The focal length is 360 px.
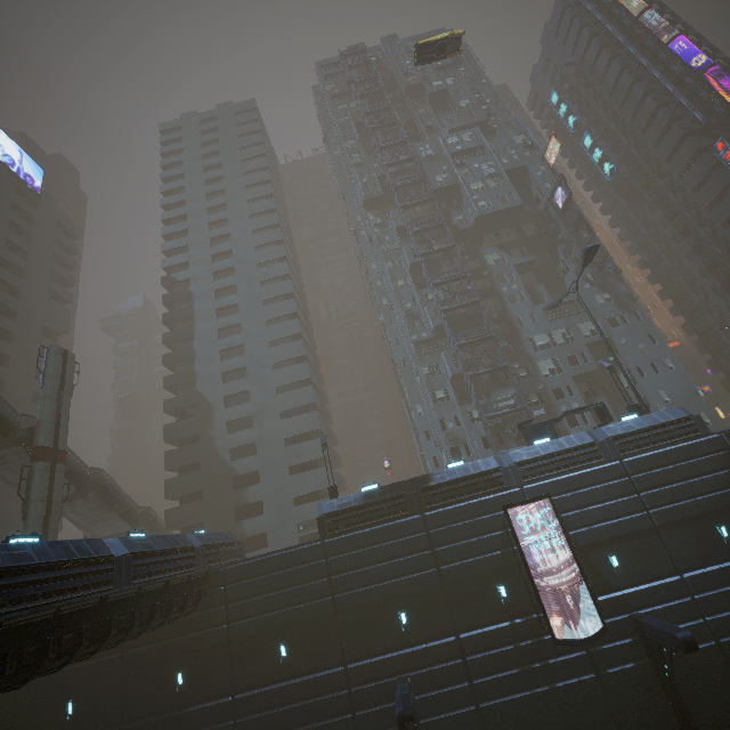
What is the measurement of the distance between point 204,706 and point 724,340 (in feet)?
206

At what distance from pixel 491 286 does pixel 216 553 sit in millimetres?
38007

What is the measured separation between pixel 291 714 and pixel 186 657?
6.43m

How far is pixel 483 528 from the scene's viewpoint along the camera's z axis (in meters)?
20.6

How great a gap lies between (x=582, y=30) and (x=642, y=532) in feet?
247

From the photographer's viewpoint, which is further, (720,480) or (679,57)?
(679,57)

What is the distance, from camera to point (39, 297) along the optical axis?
46031mm

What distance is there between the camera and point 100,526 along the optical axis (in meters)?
33.9

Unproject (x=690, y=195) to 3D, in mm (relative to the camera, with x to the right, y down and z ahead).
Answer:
(42044, -21869, 47125)

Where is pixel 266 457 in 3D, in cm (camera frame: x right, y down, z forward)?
(-1024, 965, 3788)

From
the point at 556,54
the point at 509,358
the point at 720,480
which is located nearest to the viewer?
the point at 720,480

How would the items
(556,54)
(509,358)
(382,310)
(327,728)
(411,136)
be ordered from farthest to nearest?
1. (556,54)
2. (411,136)
3. (382,310)
4. (509,358)
5. (327,728)

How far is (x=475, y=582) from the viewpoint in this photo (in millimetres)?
19797

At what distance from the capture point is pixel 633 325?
3941cm

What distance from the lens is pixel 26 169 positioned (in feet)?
162

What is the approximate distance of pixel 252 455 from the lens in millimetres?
38312

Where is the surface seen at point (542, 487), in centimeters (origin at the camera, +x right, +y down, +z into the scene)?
(1025, 709, 2109)

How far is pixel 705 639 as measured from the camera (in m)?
17.7

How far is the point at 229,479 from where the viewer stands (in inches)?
1479

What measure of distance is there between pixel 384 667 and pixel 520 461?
1326 cm

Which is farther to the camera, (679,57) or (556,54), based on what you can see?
(556,54)

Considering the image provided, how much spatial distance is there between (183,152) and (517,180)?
52.3 m

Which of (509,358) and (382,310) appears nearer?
(509,358)
